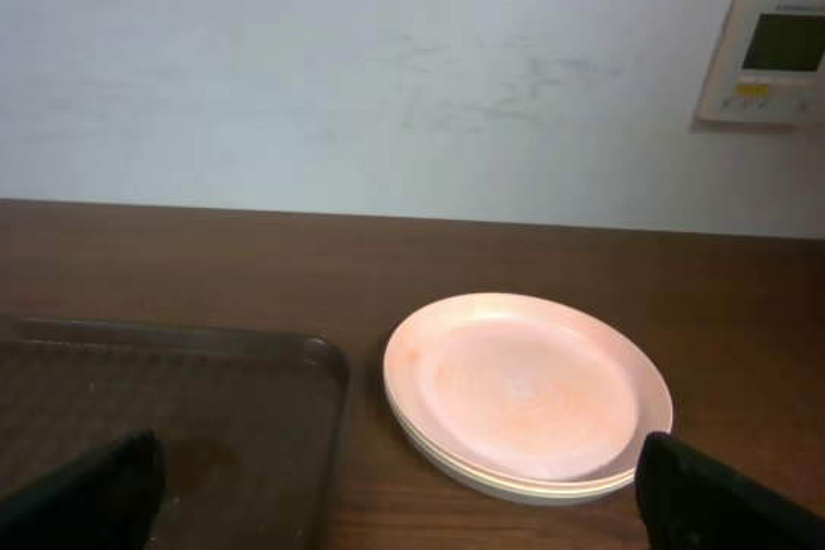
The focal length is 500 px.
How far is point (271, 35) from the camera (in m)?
0.526
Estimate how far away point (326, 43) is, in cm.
53.0
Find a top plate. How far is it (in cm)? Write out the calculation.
Location: (526, 393)
Opposite edges: (388, 346), (655, 429)
Apparent size = √((655 − 388)² + (429 − 346)²) = 280 px
Physical size ≈ 18.3 cm
Depth = focal length × physical size ÷ apparent size = 500 × 18.3 ÷ 280 = 32.7 cm
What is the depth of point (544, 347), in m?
0.388
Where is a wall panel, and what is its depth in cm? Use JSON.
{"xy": [796, 57], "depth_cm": 52.5}
